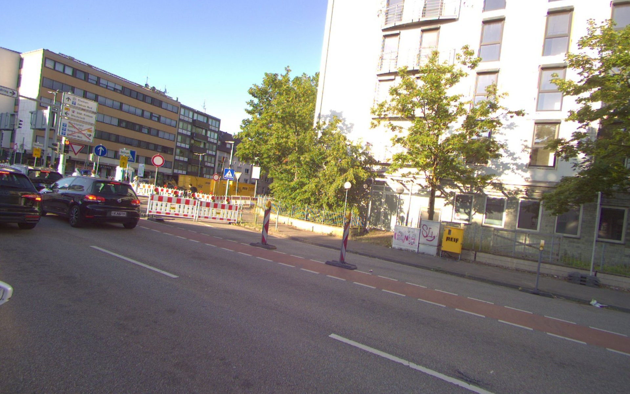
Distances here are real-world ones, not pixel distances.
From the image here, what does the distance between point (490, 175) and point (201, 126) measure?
229 ft

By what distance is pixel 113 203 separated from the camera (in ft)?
31.3

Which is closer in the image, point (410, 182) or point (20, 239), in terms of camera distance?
point (20, 239)

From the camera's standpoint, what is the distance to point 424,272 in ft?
33.9

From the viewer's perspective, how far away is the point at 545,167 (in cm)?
1651

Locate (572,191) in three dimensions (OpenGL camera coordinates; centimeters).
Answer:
(980, 54, -1241)

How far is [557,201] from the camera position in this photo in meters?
12.6

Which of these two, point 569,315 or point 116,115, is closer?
point 569,315

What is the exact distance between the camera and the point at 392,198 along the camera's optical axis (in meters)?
20.2

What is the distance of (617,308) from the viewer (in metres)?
8.48

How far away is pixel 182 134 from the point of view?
69.9 metres

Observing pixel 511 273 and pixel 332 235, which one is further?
pixel 332 235

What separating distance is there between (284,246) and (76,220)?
6333mm

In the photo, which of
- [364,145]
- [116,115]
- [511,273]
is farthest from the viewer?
[116,115]

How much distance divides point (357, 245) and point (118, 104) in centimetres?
6019

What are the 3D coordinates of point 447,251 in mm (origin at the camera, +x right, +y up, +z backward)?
(5234, -1731, -12913)

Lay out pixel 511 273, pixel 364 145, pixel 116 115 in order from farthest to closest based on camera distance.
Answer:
pixel 116 115
pixel 364 145
pixel 511 273

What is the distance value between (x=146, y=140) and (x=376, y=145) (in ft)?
182

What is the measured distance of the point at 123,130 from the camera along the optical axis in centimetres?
5904

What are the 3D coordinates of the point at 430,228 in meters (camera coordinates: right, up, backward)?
(4.75, -0.89, -13.55)

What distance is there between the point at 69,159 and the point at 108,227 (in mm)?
53546

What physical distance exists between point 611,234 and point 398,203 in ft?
39.2

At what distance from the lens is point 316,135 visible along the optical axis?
62.6ft
